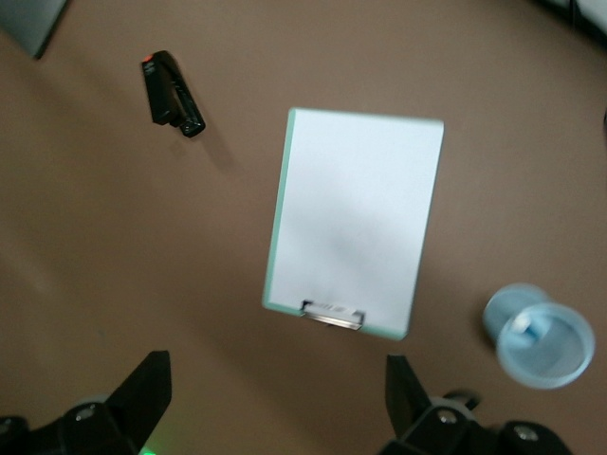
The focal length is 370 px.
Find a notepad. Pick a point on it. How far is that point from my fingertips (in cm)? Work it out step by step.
Where the fingertips would meet: at (281, 362), depth ≈ 16.4 cm
Notepad: at (358, 171), depth ≈ 52.8 cm
Ahead = object depth - fingertip depth = 52.8 - 16.4 = 36.4 cm
Right of the fingertips ≈ 8.7 cm
Down from the fingertips ≈ -14.3 cm
Straight-line distance = sqrt(ahead^2 + right^2 + down^2) = sqrt(36.4^2 + 8.7^2 + (-14.3)^2) = 40.1 cm
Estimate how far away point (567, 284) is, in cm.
47.2
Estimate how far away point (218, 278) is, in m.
0.600
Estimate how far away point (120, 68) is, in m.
0.618
